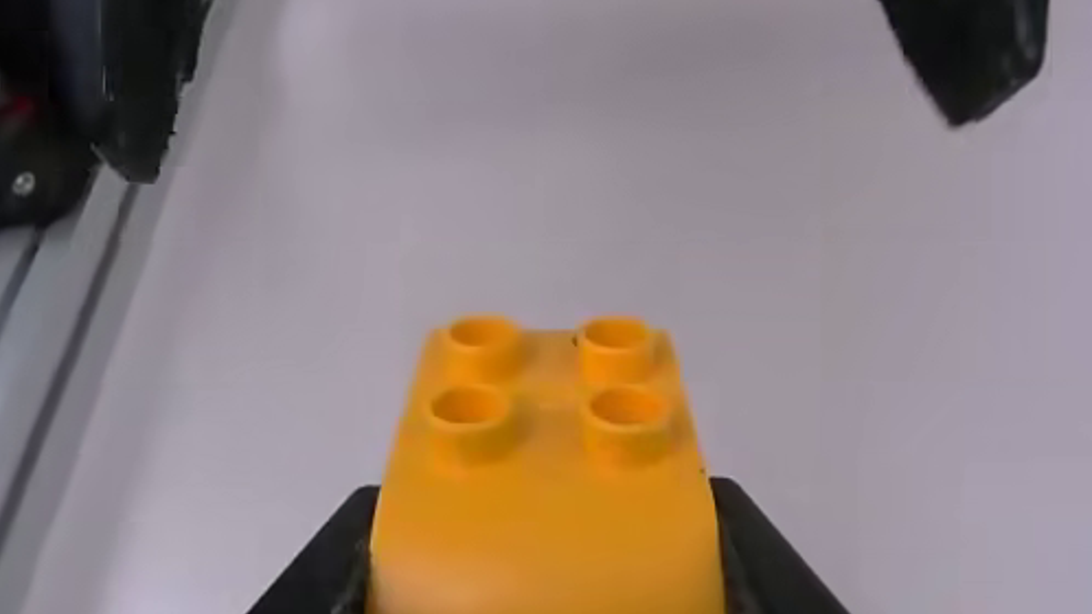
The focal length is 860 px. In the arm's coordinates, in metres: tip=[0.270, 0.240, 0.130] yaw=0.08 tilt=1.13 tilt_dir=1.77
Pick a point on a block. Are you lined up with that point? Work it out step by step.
Block: at (544, 560)
Where the gripper would land if lowered straight down: (548, 531)
Gap right in the image ≈ 0.005 m
Gap up in the image ≈ -0.009 m
Image right, in the arm's axes = (cos(yaw), sin(yaw)) = (cos(0.08), sin(0.08)) = (0.997, 0.080)
Image up, in the arm's axes = (-sin(yaw), cos(yaw)) = (-0.080, 0.997)
Move = gap right × image right + gap up × image up = 0.005 × (0.997, 0.080) + (-0.009) × (-0.080, 0.997) = (0.006, -0.009) m
Goal = tip + move = (0.270, 0.240) + (0.006, -0.009) = (0.276, 0.231) m
Length of the move = √(0.006² + (-0.009)²) = 0.011 m
Lined up (within 0.02 m)? 0.011 < 0.02, so yes
